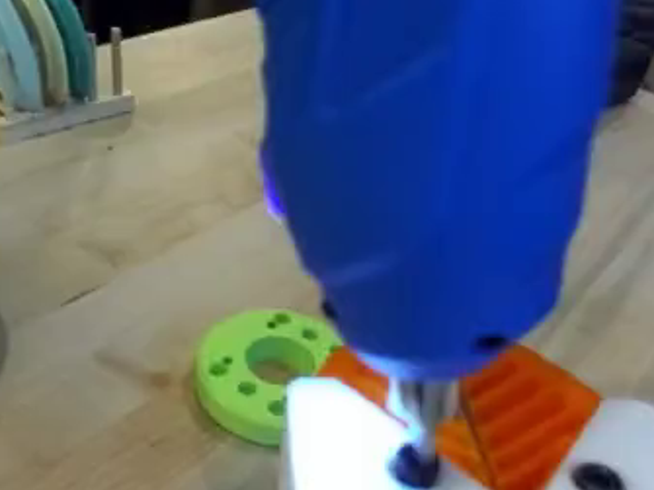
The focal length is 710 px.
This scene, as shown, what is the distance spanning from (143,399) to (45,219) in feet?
0.603

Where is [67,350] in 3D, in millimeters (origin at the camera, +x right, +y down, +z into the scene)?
(-145, 59, 382)

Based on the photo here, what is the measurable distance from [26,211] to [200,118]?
21.4cm

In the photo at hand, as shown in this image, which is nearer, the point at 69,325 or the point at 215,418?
the point at 215,418

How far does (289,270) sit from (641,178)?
39.4 centimetres

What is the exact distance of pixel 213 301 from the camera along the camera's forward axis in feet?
1.443

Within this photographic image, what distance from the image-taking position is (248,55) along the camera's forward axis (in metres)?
0.802

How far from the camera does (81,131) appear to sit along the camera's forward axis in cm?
59.4

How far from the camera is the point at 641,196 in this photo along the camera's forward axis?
668 millimetres

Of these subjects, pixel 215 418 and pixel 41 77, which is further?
pixel 41 77

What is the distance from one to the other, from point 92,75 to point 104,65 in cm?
12.9

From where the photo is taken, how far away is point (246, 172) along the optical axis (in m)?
0.583

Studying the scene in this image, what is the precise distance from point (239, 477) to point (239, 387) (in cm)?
4.6

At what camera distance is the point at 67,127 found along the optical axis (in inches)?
23.47

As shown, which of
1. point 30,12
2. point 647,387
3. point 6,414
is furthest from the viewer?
point 30,12

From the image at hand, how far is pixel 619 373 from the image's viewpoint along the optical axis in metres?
0.452

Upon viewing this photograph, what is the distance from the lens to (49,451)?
324mm

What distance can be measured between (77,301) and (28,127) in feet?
0.734

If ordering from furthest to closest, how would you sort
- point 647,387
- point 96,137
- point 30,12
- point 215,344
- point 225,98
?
point 225,98
point 96,137
point 30,12
point 647,387
point 215,344

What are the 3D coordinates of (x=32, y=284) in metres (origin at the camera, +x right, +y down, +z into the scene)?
(-0.181, 0.024, 0.422)

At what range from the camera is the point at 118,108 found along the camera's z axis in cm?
62.6

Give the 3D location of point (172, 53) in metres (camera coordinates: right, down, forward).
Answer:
(-0.168, -0.207, 0.774)
